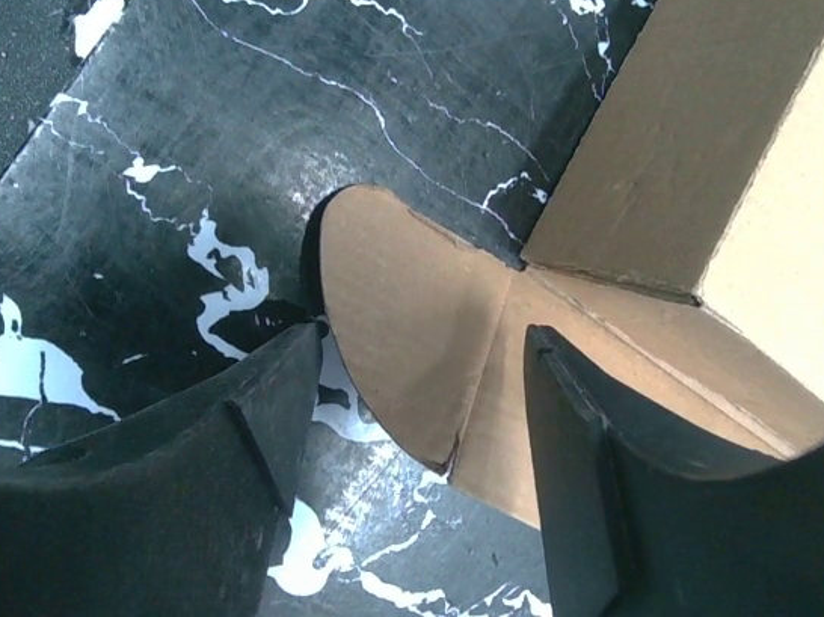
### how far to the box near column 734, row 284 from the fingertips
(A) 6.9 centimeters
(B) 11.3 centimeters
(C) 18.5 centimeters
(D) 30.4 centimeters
(A)

